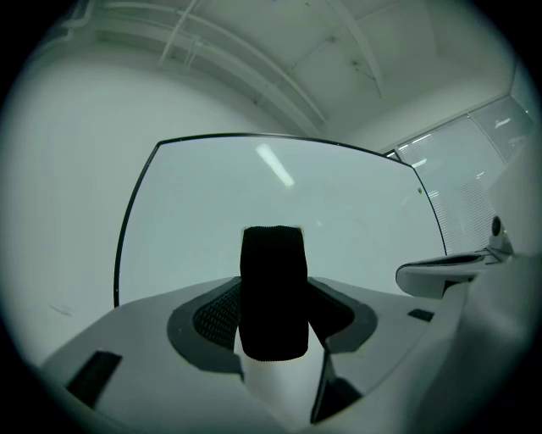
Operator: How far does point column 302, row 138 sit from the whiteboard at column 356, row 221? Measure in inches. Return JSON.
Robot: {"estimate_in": 12.1}
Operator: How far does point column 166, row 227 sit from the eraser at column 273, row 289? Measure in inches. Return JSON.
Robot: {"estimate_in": 10.4}
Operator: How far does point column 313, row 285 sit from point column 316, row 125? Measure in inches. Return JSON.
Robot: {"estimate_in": 113.8}
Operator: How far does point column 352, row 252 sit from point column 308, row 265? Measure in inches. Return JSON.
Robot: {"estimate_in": 4.4}
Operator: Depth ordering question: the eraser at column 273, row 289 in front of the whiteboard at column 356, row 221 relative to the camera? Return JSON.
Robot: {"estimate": true}
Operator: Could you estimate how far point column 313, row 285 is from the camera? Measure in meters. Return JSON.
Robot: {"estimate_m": 0.080}
